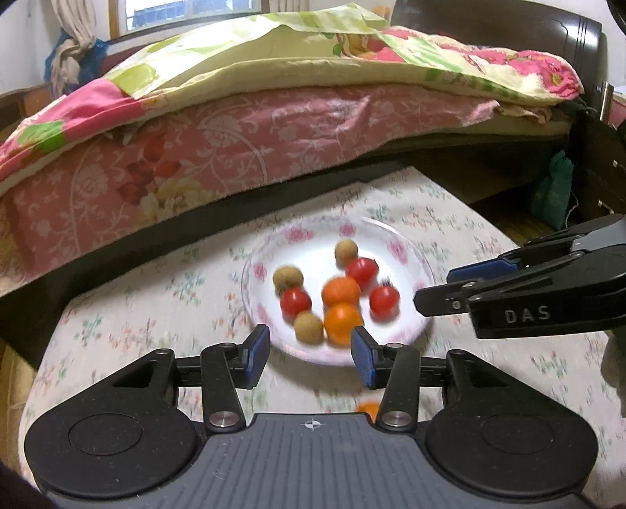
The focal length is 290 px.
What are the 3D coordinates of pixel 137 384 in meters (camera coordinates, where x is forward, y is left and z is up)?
(0.074, 0.054, -0.037)

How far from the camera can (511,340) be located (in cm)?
23.4

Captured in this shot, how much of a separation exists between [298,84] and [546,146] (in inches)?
34.47

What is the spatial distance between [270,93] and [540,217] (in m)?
1.047

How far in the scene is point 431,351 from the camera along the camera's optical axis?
23.8 cm

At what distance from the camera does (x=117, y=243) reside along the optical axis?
28.4 cm

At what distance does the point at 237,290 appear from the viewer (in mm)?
292

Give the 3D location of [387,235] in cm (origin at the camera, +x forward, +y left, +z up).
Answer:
(30.3, -8.0, 3.2)

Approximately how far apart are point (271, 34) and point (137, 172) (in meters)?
0.253

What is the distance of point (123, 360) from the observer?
22.7 cm

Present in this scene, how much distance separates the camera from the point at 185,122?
0.885ft

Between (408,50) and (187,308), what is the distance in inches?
28.88

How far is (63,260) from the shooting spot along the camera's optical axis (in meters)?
0.248

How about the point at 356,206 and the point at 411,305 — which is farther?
the point at 356,206

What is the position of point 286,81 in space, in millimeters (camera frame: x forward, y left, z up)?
(304, 31, 223)

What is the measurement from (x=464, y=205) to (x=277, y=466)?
1.426 feet

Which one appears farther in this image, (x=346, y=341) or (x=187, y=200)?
(x=187, y=200)

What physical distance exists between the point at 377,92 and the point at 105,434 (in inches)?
17.07

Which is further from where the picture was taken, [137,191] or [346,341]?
[137,191]

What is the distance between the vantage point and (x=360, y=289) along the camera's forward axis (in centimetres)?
27.3

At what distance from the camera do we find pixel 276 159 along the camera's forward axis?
1.077 feet

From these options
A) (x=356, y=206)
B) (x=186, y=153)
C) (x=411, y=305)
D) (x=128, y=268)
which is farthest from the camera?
(x=356, y=206)

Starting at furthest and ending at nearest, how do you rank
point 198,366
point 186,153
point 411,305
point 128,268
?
point 128,268, point 186,153, point 411,305, point 198,366
